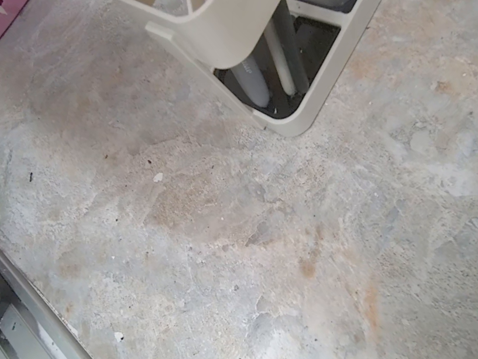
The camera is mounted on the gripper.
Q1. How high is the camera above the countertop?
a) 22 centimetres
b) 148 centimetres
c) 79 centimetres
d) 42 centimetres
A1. a

